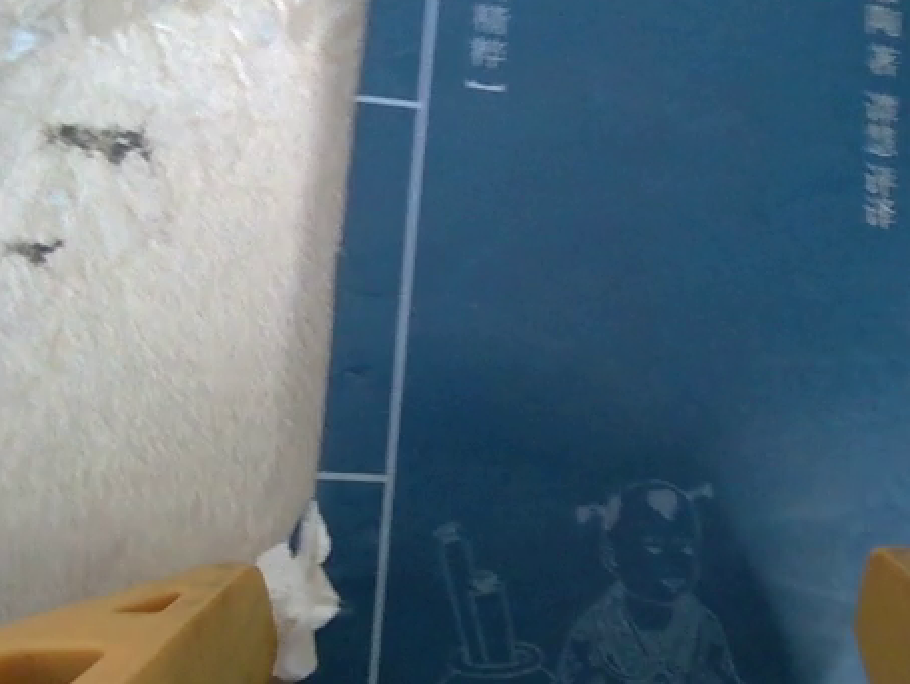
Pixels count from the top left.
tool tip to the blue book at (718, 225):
5.4 cm
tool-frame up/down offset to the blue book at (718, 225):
3.3 cm up
